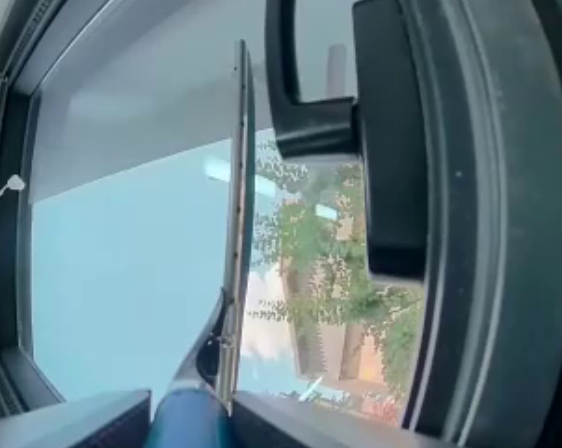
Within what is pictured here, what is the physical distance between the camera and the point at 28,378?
0.321 m

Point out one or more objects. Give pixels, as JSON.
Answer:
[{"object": "blade", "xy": [240, 216]}, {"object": "black window handle", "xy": [335, 112]}]

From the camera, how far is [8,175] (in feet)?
1.403

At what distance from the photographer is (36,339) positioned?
0.426m

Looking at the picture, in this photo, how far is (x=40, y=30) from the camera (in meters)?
0.317

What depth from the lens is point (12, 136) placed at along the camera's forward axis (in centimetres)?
43.6

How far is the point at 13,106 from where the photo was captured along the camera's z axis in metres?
0.434

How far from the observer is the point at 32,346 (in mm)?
421
